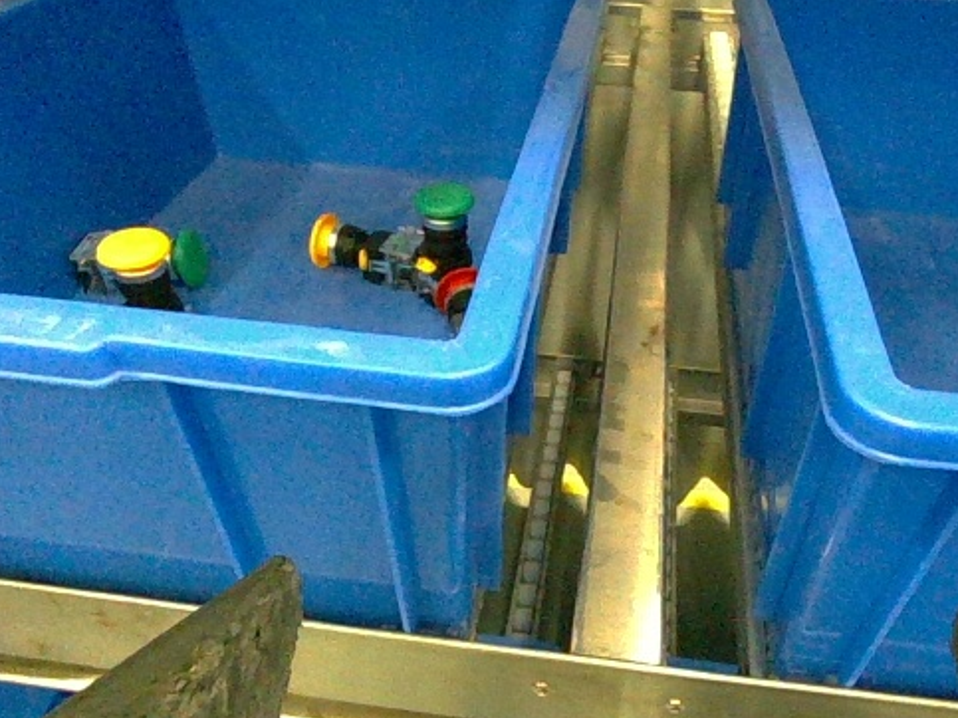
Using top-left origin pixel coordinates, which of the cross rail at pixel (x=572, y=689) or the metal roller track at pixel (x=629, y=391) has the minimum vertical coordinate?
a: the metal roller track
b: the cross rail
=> a
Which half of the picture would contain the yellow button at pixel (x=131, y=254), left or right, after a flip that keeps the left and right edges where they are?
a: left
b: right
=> a
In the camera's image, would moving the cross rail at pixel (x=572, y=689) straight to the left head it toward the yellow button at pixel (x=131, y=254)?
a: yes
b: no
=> a
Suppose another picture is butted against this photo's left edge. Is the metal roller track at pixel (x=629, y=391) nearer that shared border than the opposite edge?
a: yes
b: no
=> b
